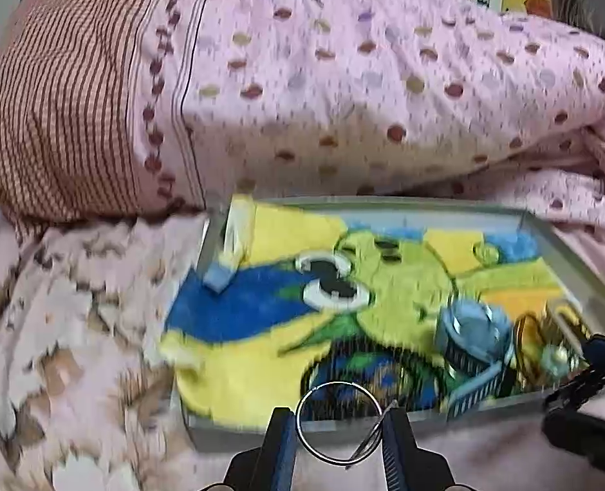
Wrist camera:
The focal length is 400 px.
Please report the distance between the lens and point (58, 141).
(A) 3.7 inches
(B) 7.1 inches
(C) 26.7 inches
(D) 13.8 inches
D
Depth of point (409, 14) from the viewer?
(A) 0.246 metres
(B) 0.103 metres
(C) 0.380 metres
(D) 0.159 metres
C
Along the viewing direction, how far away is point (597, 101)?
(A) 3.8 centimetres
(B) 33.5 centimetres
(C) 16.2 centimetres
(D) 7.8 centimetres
B
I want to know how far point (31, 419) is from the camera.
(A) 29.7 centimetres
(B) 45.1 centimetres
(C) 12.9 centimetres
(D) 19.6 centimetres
D
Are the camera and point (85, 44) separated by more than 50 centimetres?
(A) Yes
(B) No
B
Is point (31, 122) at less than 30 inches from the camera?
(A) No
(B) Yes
B
